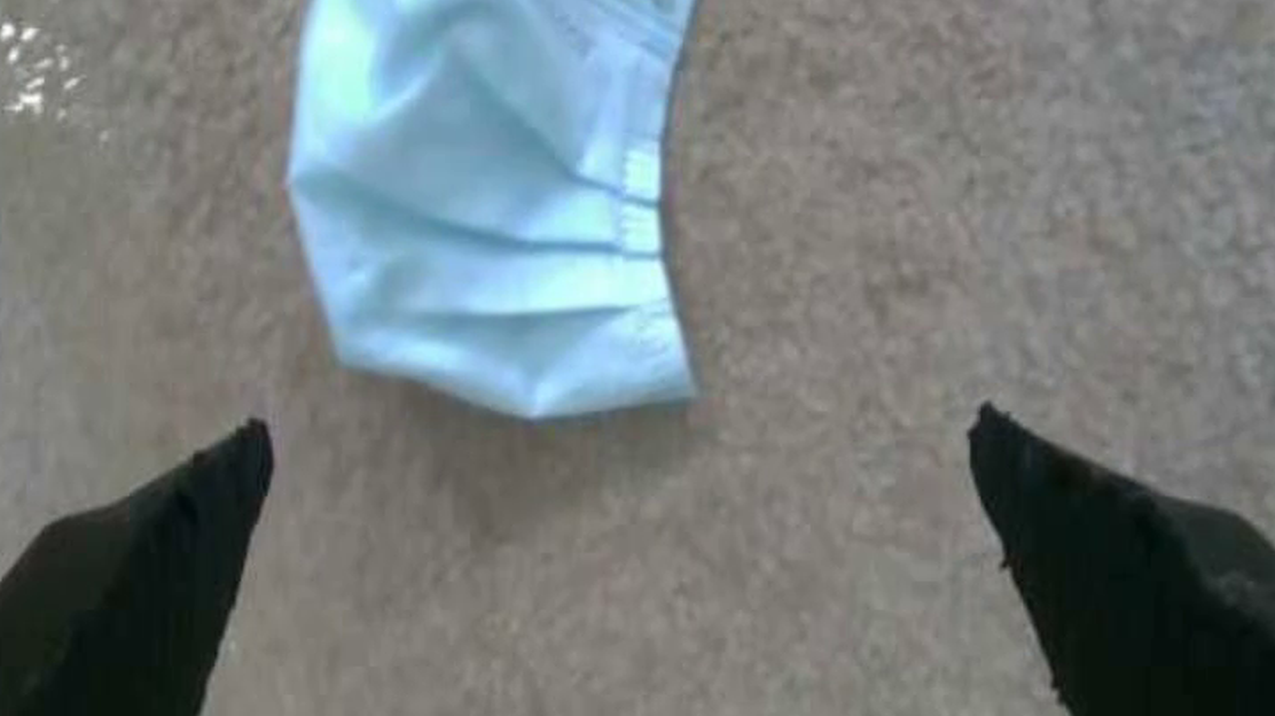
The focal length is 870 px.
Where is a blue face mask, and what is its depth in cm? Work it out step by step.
Position in the image: (500, 151)
Edge pixels: (295, 107), (667, 119)
Size in the image = √((667 - 295)² + (119 - 107)²) = 372 px
True size ≈ 7.8 cm
Distance from the camera = focal length · true size / size in the image = 870 · 7.8 / 372 = 18.2 cm
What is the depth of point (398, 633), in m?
0.213
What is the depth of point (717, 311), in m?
0.190
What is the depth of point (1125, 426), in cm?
17.1
